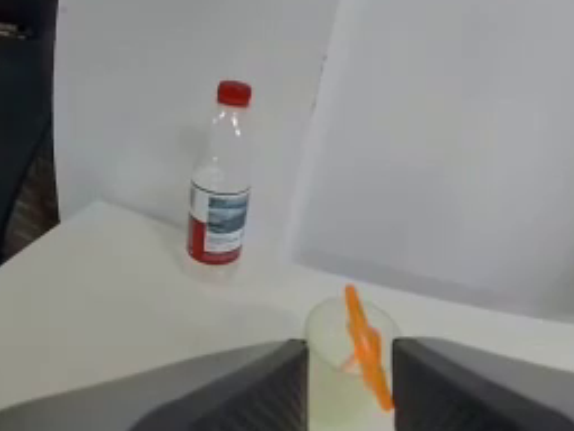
Operator: Judging by the image, how wide do you think the bottle is? (in cm)
Robot: 5.5
Operator: Tell me how far into the scene the bottle sits, measured from the camera. (in cm)
Robot: 31.7
